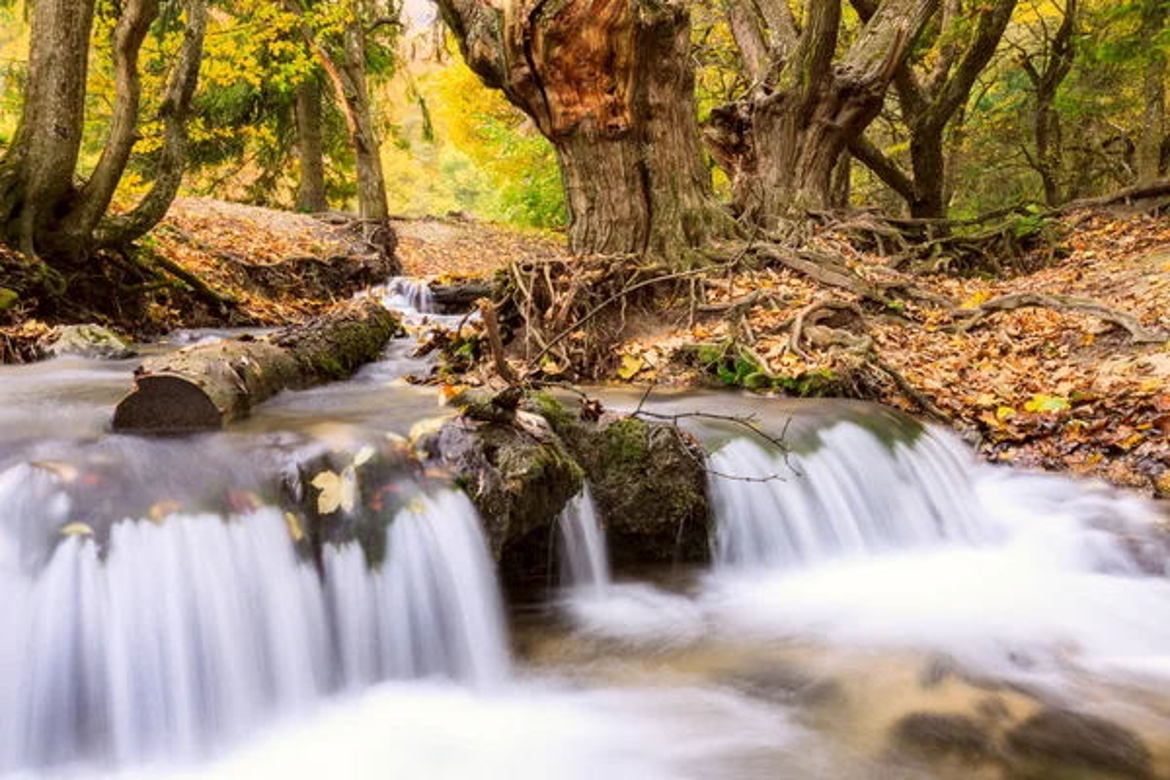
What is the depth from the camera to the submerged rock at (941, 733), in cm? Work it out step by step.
Edge pixels: (893, 729), (989, 737)
True size parallel to the image plane ≈ 34.8 cm
Apparent size = √((989 - 893)² + (737 - 729)²) = 96 px
Focal length ≈ 750 px
Distance = focal length · true size / apparent size = 750 · 34.8 / 96 = 271.9 cm
